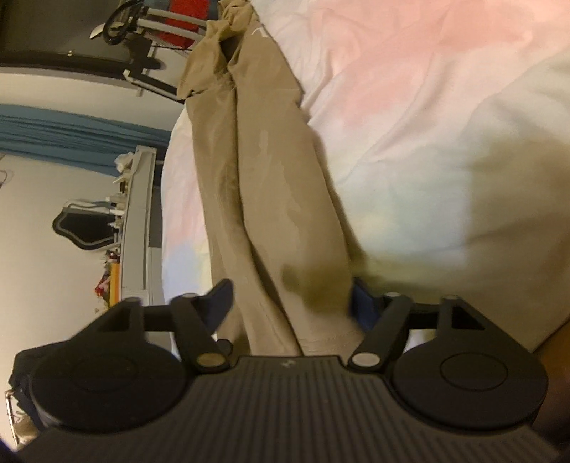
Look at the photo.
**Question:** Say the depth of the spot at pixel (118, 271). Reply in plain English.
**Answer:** The spot at pixel (118, 271) lies at roughly 120.9 cm from the camera.

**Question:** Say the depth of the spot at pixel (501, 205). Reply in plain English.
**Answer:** The spot at pixel (501, 205) lies at roughly 9.0 cm from the camera.

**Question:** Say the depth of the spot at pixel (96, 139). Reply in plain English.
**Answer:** The spot at pixel (96, 139) lies at roughly 155.3 cm from the camera.

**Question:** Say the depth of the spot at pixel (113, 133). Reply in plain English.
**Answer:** The spot at pixel (113, 133) lies at roughly 158.4 cm from the camera.

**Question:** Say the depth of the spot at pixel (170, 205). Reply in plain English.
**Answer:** The spot at pixel (170, 205) lies at roughly 60.5 cm from the camera.

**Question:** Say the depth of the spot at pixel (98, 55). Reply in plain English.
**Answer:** The spot at pixel (98, 55) lies at roughly 125.2 cm from the camera.

